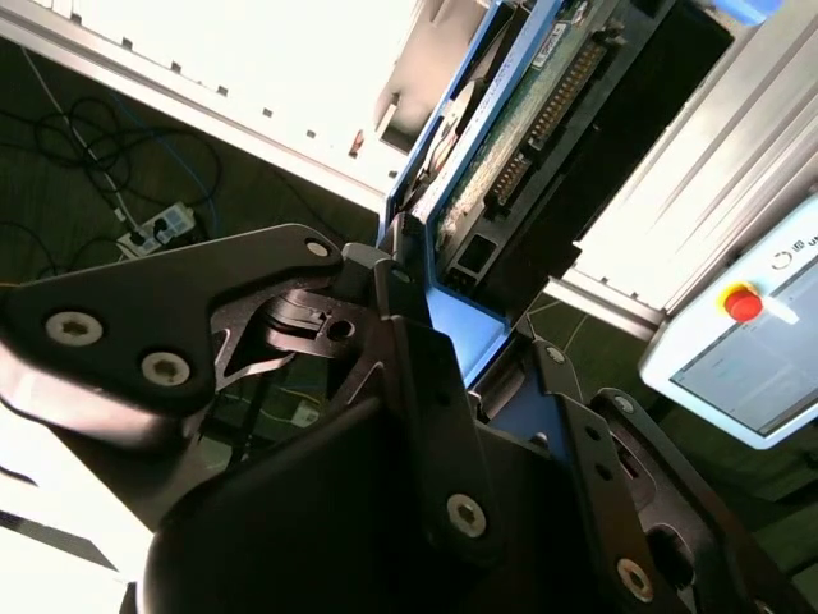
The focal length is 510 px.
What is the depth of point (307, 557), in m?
0.059
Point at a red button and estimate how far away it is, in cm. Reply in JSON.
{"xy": [743, 302], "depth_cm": 46.2}
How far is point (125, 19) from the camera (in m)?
0.394
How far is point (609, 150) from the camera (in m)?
0.115
